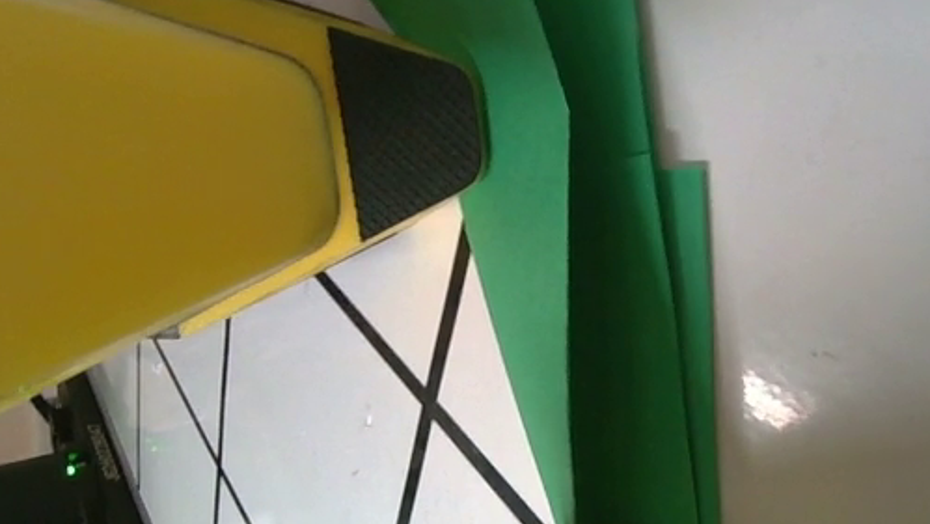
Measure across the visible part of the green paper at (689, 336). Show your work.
Real size ≈ 3.9 cm
Endpoints: (682, 166), (697, 505)
Size in the image = sqrt((697 - 682)^2 + (505 - 166)^2) = 339 px
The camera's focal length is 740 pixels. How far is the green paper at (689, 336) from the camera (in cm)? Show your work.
Distance = focal length * real size / size in the image = 740 * 3.9 / 339 = 8.5 cm
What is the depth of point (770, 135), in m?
0.074
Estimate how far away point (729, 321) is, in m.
0.081
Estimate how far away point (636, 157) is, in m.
0.084
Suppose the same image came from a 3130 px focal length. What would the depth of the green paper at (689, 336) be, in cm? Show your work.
Distance = focal length * real size / size in the image = 3130 * 3.9 / 339 = 36.0 cm
